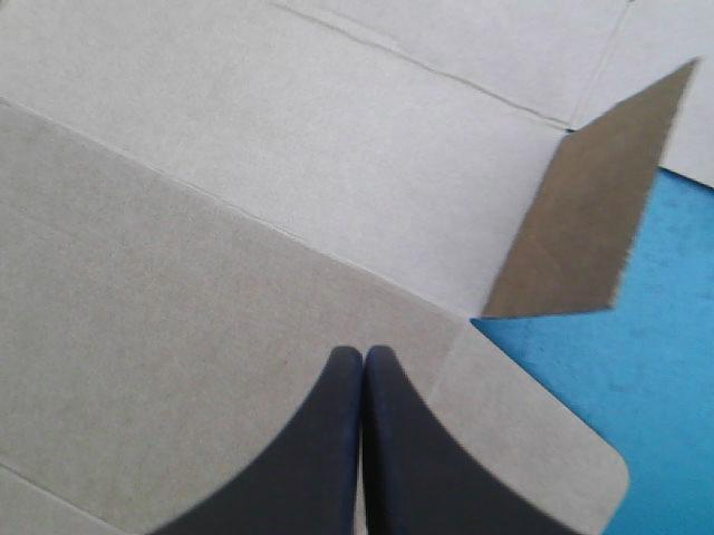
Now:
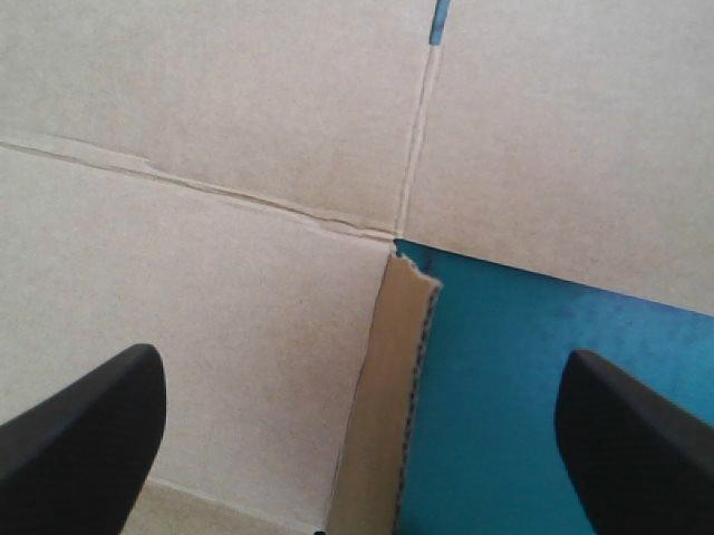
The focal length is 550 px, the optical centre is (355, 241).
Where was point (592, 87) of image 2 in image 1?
out of view
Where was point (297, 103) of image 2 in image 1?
[521, 23]
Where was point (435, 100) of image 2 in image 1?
[619, 40]
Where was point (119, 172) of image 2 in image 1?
[374, 47]
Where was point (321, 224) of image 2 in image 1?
[516, 110]
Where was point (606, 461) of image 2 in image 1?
on the gripper
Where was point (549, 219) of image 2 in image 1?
[680, 132]
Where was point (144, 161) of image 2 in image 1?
[396, 42]
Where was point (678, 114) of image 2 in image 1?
out of view
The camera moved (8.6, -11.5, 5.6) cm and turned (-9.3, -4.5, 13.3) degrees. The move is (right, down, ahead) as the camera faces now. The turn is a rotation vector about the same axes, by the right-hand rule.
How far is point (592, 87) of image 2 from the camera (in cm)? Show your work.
Match in image 1: out of view, so can't triangulate
Depth by eye ≈ 15.9 cm
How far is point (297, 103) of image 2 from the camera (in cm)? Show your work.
Match in image 1: (521, 23)
Lens distortion: small
With the camera's turn undone = (521, 23) rotated by (9.3, 4.5, -13.3) degrees = (514, -138)
Disparity in y = -138 - 103 = -241 px
Pixels from centre = -138 - 241 = -379 px
Depth = (focal length · move down - pixels from centre · move ahead) / disparity = (550 · (-11.5) - (-379) · 5.6) / (-241) = (-6325 - (-2122.4)) / (-241) = -4202.6 / (-241) = 17.4 cm
